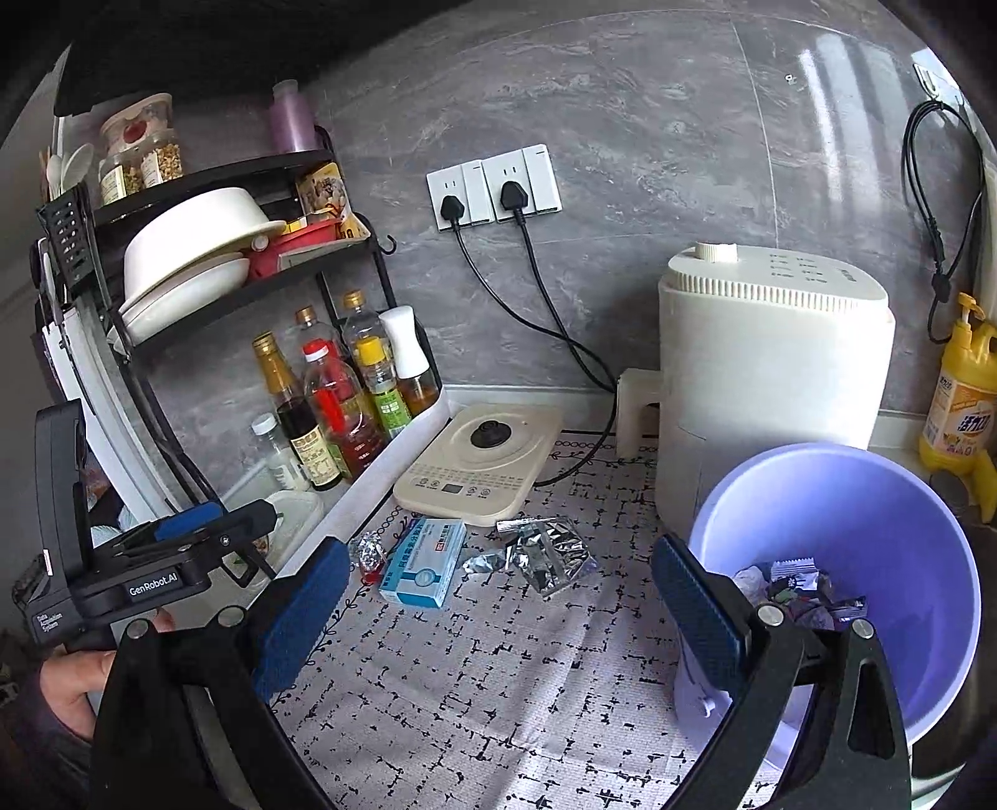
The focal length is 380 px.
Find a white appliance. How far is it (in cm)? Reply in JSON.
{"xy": [475, 473], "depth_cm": 46.7}
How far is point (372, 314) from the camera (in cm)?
55.4
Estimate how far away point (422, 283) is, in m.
0.549
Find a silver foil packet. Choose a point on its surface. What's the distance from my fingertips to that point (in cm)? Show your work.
Where the fingertips would meet: pixel (501, 533), depth ≈ 12.9 cm
Silver foil packet: pixel (545, 549), depth ≈ 35.0 cm
Ahead = object depth - fingertip depth = 35.0 - 12.9 = 22.1 cm
Right of the fingertips ≈ 4.4 cm
Down from the fingertips ≈ 8.0 cm
Total distance = √(ahead² + right² + down²) = √(22.1² + 4.4² + 8.0²) = 23.9 cm
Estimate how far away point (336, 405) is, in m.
0.482
